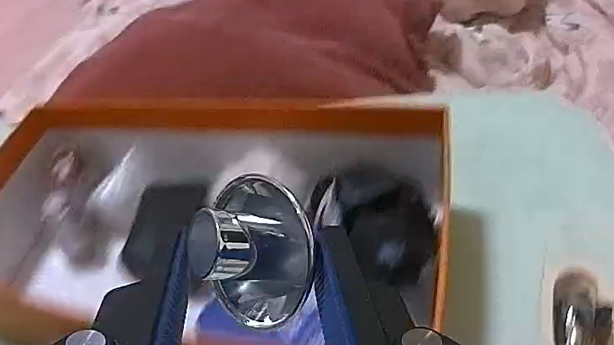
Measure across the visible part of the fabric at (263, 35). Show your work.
Real size ≈ 28.5 cm
Opposite edges: (116, 37), (428, 34)
Size in pixels = √((428 − 116)² + (37 − 34)²) = 312 px
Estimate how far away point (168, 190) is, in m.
0.28
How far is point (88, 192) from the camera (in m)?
0.28
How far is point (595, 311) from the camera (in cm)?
18.3
